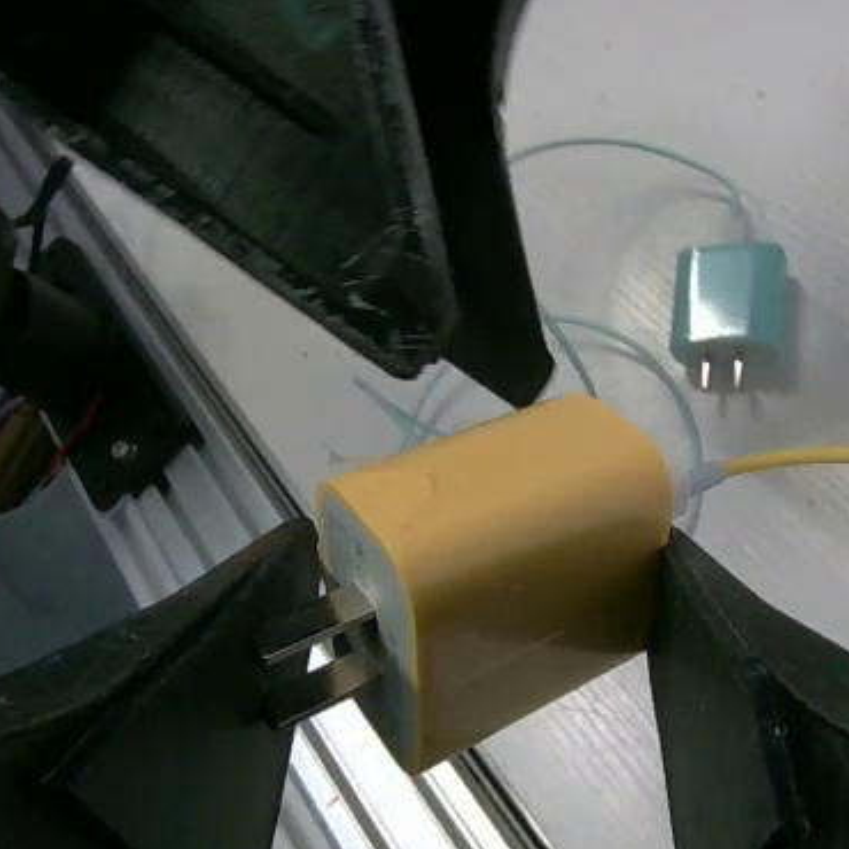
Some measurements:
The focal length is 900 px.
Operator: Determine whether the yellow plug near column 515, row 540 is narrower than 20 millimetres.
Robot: no
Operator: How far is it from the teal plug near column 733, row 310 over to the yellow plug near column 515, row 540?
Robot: 251 millimetres
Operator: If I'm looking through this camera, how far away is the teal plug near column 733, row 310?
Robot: 342 millimetres
